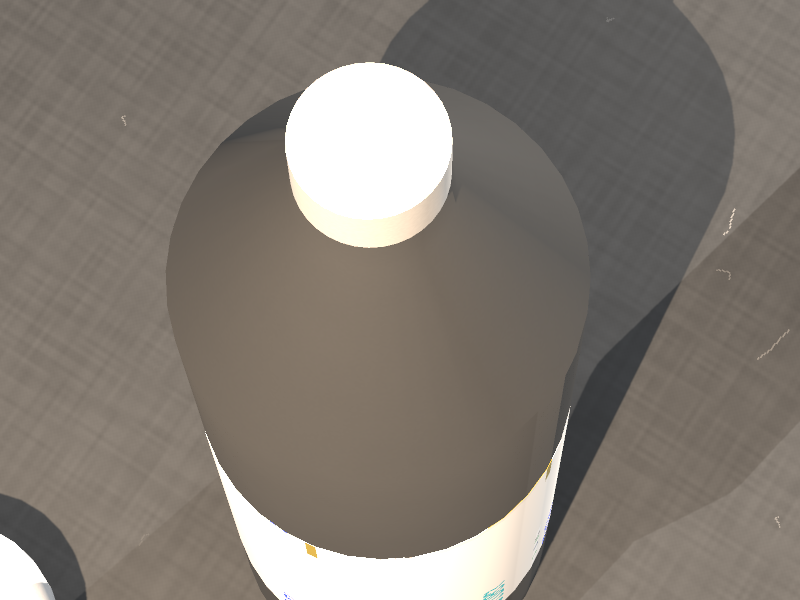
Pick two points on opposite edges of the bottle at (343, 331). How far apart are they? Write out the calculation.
Real size ≈ 8.4 cm
Edge pixels: (173, 331), (583, 331)
Size in pixels = 583 - 173 = 410 px
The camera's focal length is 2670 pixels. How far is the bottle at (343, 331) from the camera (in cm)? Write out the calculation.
Distance = focal length · real size / size in pixels = 2670 · 8.4 / 410 = 54.7 cm
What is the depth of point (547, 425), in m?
0.571
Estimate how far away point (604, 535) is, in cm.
77.3
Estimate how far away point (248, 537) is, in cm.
67.8
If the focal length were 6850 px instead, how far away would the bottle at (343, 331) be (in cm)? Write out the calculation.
Distance = focal length · real size / size in pixels = 6850 · 8.4 / 410 = 140.3 cm
